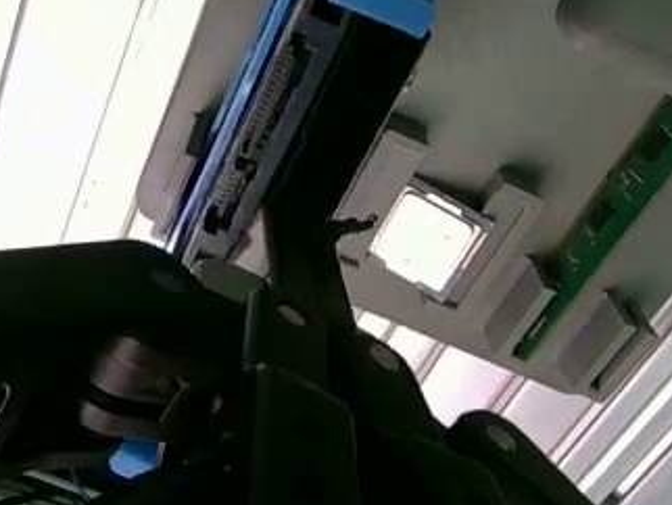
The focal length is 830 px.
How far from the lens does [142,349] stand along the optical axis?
10.6 cm

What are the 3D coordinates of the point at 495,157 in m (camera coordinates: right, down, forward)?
(0.056, -0.034, 0.312)

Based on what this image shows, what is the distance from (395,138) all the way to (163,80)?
0.086 metres

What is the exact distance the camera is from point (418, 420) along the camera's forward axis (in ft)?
0.377

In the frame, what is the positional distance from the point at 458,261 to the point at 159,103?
0.125 m

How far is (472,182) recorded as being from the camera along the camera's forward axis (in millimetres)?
316

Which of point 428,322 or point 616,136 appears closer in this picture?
point 616,136

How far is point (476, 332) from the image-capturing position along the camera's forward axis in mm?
344

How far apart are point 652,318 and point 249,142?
0.824 ft

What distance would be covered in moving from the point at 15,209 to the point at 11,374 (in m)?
0.249

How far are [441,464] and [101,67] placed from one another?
23.9 centimetres

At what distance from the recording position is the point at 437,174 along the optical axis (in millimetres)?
314

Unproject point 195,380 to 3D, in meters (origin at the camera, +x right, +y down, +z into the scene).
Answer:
(-0.019, 0.017, 0.109)

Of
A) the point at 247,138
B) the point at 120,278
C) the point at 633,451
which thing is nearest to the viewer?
the point at 120,278

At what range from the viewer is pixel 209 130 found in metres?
0.299

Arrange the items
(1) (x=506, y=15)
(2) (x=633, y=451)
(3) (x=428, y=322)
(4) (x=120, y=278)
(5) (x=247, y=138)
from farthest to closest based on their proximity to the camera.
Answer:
(2) (x=633, y=451) → (3) (x=428, y=322) → (1) (x=506, y=15) → (5) (x=247, y=138) → (4) (x=120, y=278)

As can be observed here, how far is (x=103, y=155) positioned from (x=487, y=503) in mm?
251

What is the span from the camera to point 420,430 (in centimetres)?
11.3

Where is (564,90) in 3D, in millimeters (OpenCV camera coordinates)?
(77, -55, 302)

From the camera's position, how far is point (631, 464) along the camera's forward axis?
0.390 meters

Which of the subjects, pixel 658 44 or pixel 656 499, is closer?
pixel 658 44

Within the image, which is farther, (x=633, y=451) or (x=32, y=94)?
(x=633, y=451)

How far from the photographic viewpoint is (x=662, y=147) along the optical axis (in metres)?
0.293
